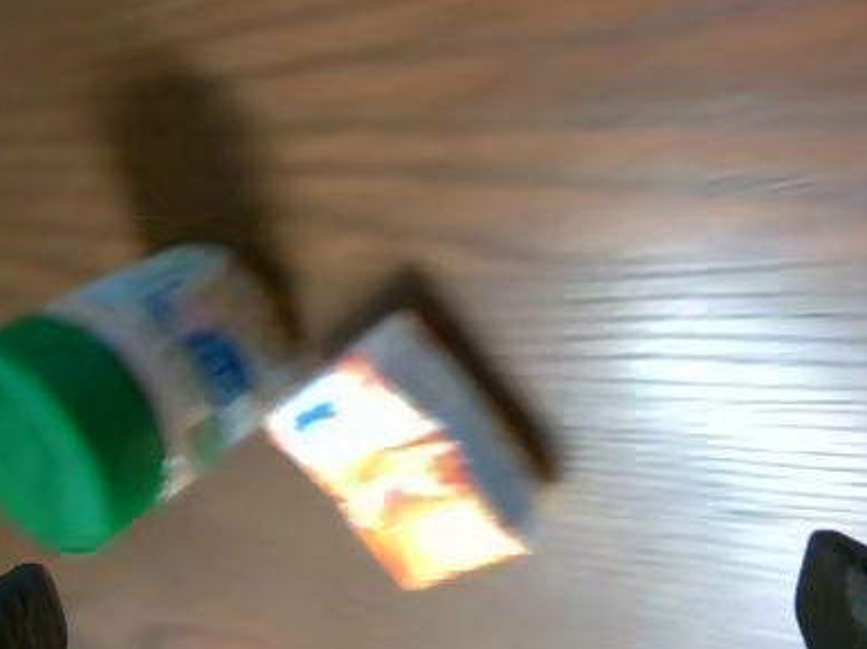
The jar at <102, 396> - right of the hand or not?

No

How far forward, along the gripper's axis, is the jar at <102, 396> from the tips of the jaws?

Approx. 0.090 m

